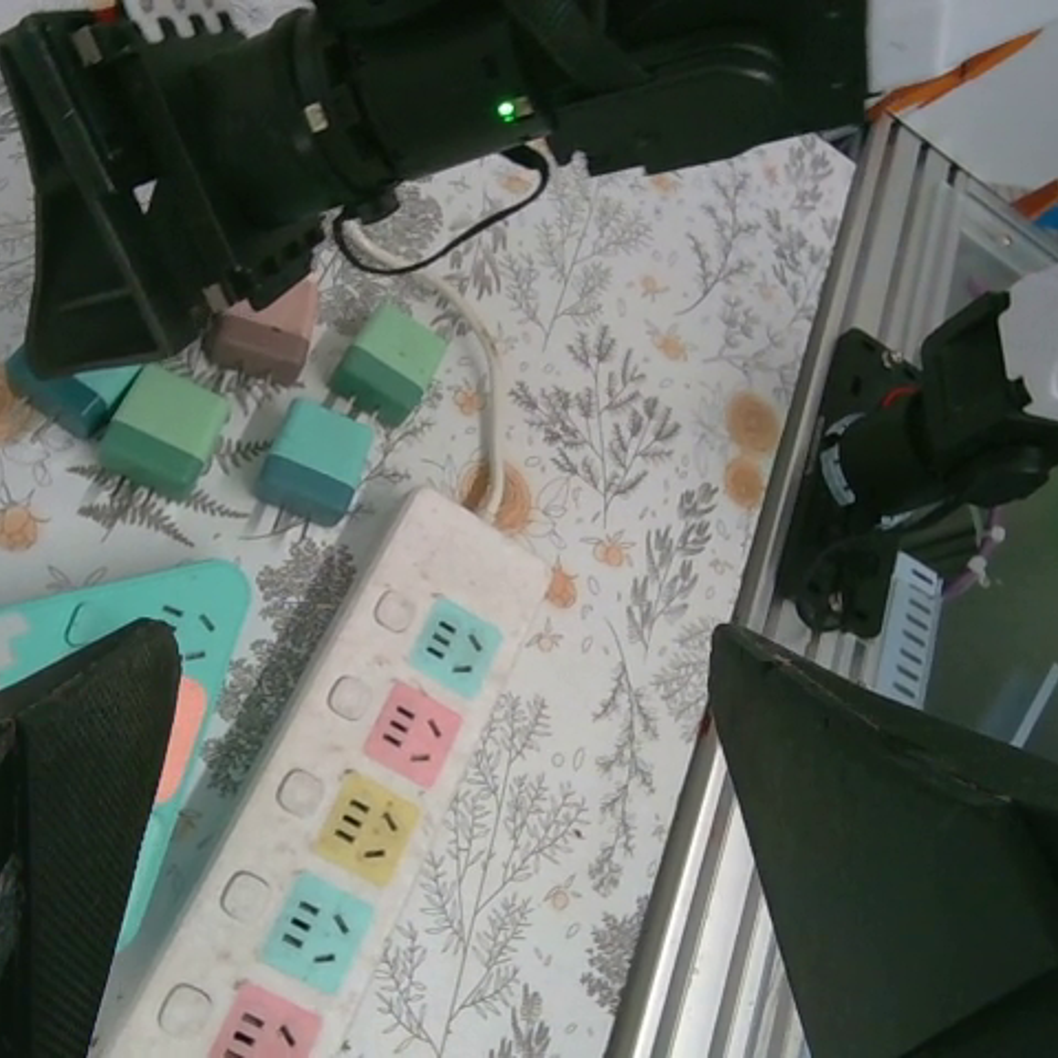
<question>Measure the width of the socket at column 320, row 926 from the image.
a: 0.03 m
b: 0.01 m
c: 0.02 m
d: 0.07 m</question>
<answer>a</answer>
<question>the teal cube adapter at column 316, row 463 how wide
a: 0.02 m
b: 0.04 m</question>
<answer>b</answer>
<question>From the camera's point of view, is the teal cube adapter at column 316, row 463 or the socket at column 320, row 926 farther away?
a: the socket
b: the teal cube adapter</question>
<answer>b</answer>
